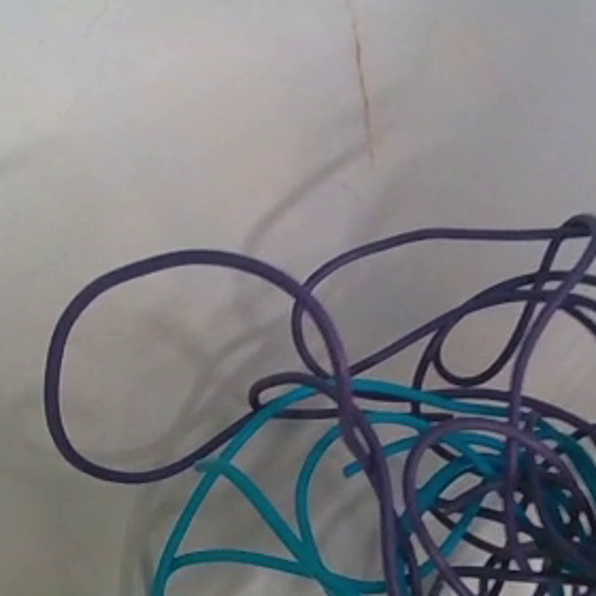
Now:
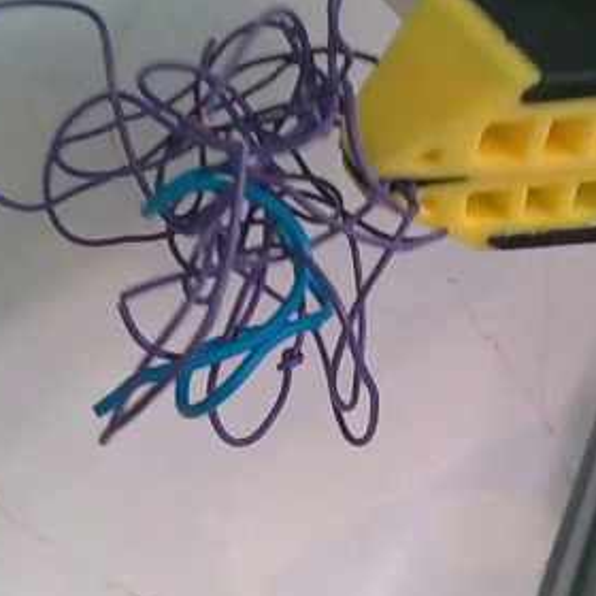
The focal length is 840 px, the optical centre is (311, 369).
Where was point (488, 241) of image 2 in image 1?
moved
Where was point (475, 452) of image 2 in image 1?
out of view
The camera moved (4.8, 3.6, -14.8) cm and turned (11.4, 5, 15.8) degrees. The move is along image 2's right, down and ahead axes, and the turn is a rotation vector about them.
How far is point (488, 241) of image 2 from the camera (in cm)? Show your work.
Match in image 1: it moved, so can't triangulate
Depth by eye: about 18.9 cm
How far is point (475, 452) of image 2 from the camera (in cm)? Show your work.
Match in image 1: out of view, so can't triangulate
Depth by eye: about 38.7 cm
